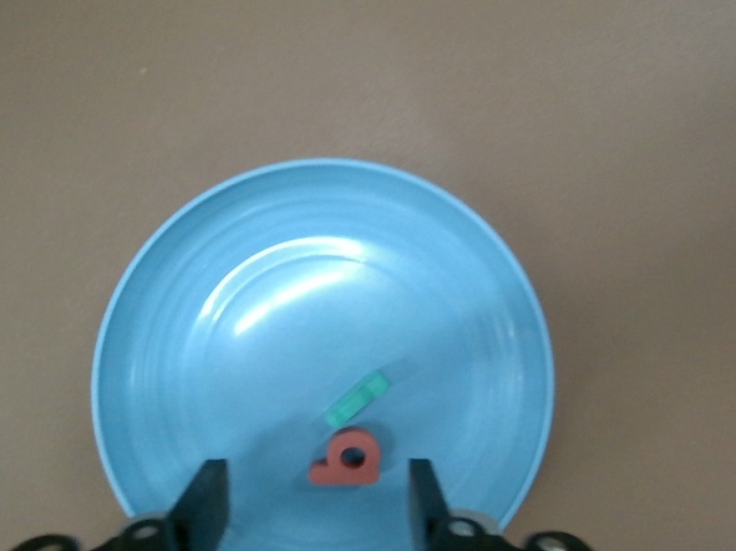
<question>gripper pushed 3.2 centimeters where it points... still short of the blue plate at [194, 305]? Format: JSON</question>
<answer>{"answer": true}</answer>
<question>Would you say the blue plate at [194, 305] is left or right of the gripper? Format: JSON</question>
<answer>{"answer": "left"}</answer>
